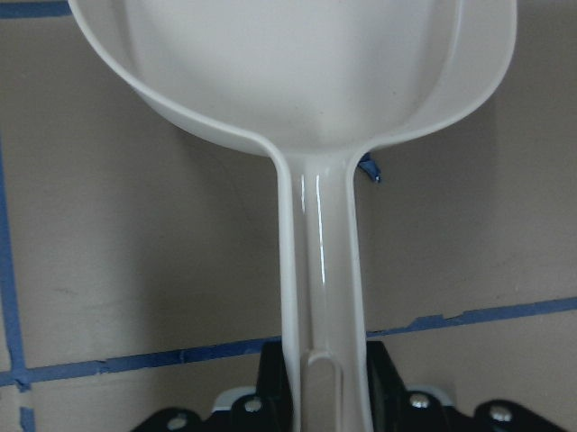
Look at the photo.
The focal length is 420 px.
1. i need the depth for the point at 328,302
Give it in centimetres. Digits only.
15.5
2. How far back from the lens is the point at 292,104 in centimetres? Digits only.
23.7
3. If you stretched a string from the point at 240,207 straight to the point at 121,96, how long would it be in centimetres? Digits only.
10.8
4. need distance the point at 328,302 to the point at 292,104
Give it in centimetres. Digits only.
12.7
